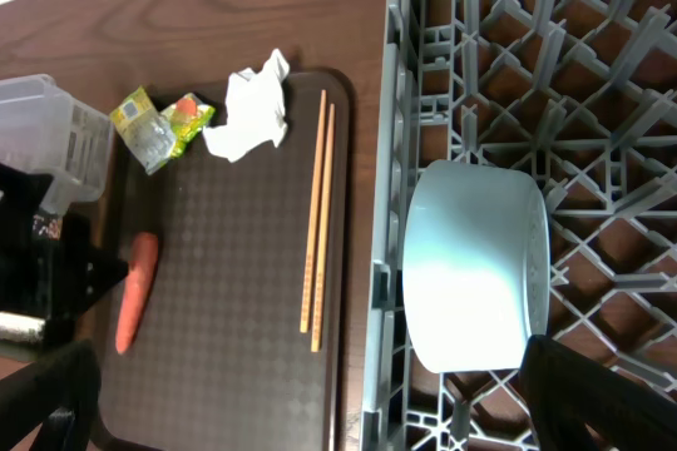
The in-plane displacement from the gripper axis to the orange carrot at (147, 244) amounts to 190 mm to the left and 140 mm down.
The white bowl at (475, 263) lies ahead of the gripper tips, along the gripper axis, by 80 mm.
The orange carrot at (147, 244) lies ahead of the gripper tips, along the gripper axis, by 331 mm.
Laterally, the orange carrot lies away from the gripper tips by 190 mm to the left.
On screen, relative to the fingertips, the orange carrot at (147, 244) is higher.
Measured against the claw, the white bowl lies right.
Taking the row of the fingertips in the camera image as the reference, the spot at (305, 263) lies above it.
